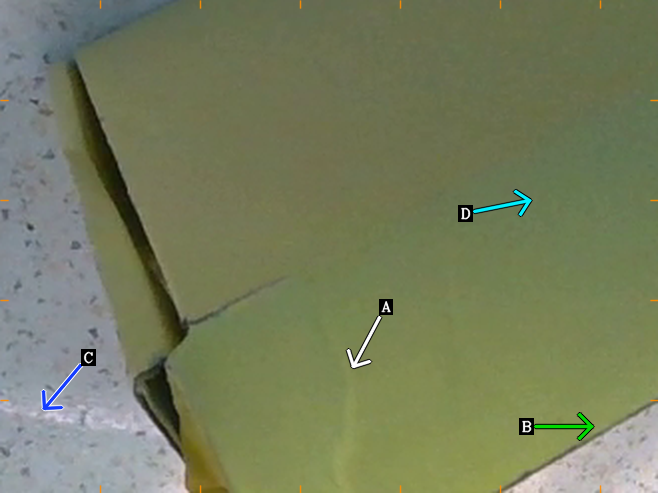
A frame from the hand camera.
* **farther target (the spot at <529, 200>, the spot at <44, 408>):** The spot at <44, 408>
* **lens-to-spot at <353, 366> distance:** 8 centimetres
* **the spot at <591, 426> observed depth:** 8 centimetres
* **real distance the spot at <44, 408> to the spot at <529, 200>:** 18 centimetres
